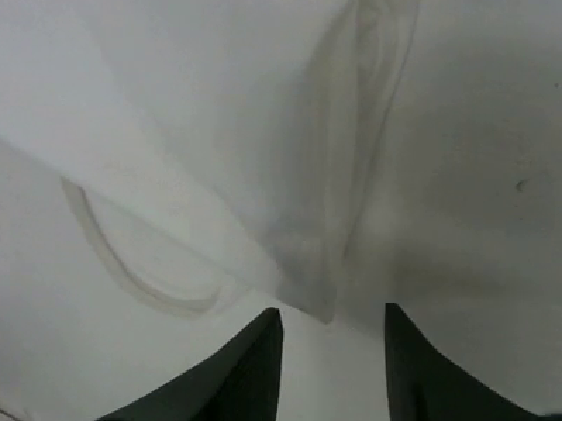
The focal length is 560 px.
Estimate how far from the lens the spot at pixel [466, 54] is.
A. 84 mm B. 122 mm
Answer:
B.
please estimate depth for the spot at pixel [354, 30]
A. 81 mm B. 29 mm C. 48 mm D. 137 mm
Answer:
D.
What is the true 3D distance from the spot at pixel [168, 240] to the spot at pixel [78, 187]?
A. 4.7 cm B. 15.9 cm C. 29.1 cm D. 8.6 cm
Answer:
A.
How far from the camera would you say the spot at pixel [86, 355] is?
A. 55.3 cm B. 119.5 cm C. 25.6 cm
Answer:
C.
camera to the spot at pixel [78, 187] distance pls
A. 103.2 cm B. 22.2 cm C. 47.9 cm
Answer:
B.
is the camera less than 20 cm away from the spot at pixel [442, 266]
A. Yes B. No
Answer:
A.
